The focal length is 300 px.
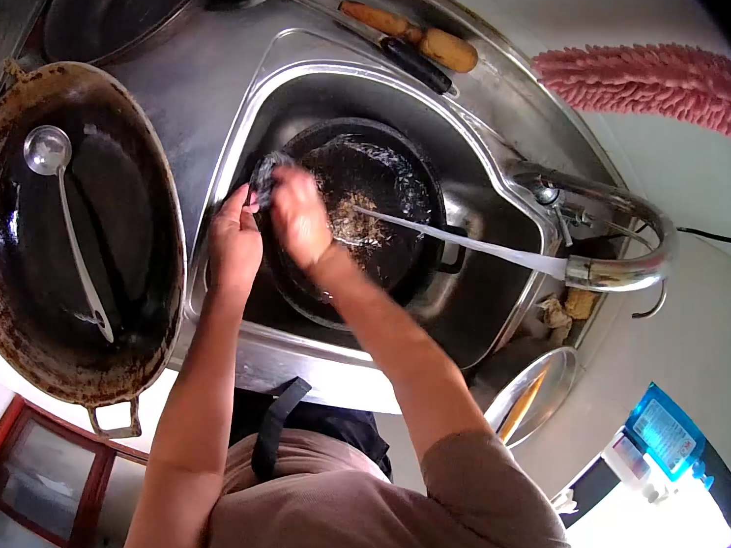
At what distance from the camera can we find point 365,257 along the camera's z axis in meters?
0.560

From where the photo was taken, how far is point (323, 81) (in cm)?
44.6

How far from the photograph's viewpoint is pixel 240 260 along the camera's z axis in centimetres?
30.7

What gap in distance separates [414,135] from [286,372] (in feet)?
1.494

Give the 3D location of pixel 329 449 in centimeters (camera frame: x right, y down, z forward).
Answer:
(-5.0, 26.9, 40.7)

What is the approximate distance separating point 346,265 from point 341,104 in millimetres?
286

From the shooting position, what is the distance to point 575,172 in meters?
0.446

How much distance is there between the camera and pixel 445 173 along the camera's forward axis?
58.6 centimetres

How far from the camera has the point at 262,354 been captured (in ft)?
1.315

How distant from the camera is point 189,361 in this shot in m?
0.269

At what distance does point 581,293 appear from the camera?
50.7 centimetres

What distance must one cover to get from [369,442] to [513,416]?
0.964 ft

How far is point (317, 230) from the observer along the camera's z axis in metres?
0.407

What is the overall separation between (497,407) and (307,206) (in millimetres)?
485

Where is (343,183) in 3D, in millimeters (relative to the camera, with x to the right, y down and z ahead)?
(-36, -160, 517)

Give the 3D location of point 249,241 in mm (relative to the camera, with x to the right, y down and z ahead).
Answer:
(-126, -36, 313)

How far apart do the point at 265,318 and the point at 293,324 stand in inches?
2.63
